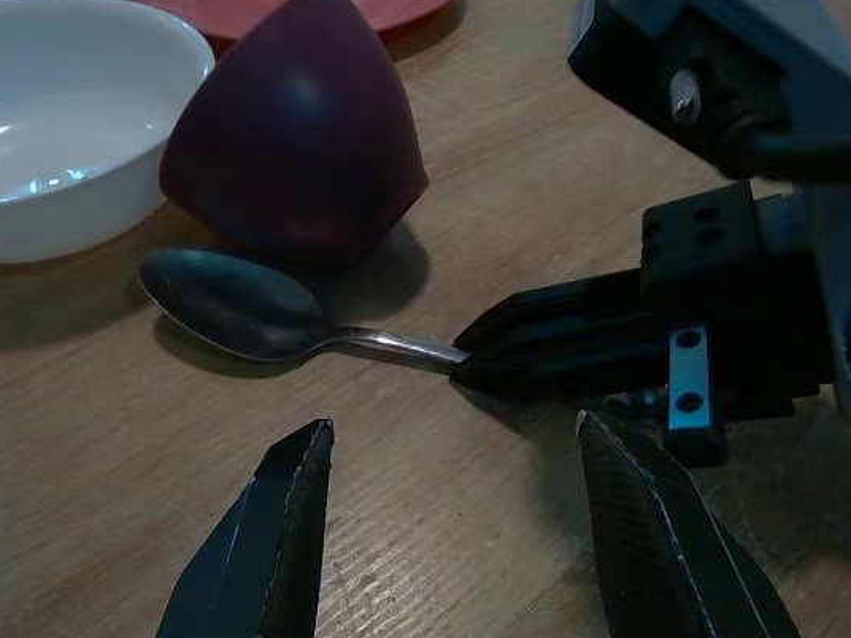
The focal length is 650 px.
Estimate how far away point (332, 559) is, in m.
0.189
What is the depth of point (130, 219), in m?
0.241
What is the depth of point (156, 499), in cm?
20.1
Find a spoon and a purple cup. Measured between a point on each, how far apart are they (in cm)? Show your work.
Spoon: pixel (248, 310), depth ≈ 22.6 cm
Purple cup: pixel (294, 156), depth ≈ 21.2 cm
Difference in the image plane ≈ 5.3 cm
Depth difference = 22.6 - 21.2 = 1.4 cm
Total distance = sqrt(difference in the image plane^2 + depth difference^2) = sqrt(5.3^2 + 1.4^2) = 5.5 cm
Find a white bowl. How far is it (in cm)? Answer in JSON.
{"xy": [5, 137], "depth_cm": 29.2}
